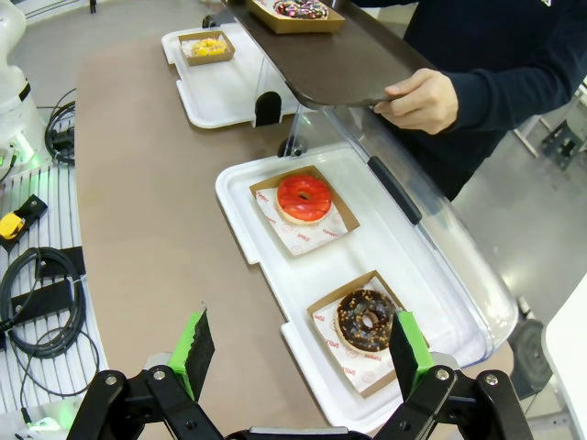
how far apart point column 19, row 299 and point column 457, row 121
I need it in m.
My estimate is 0.842 m.
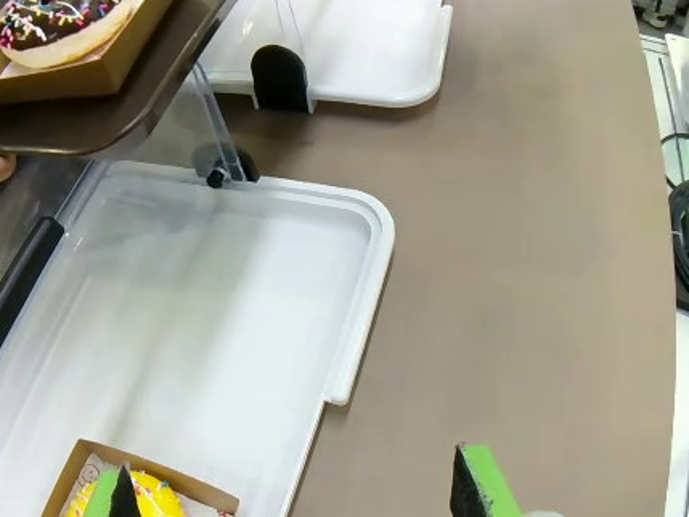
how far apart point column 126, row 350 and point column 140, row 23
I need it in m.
My estimate is 0.257 m.
